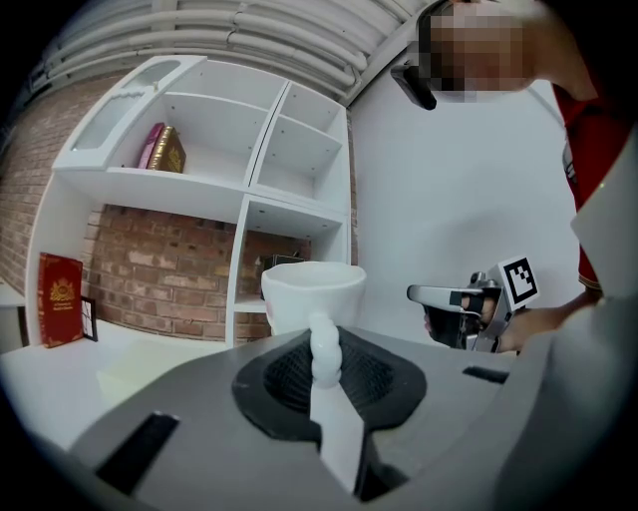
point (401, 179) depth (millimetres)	655
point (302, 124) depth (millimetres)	418
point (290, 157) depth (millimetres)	567
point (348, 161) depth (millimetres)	494
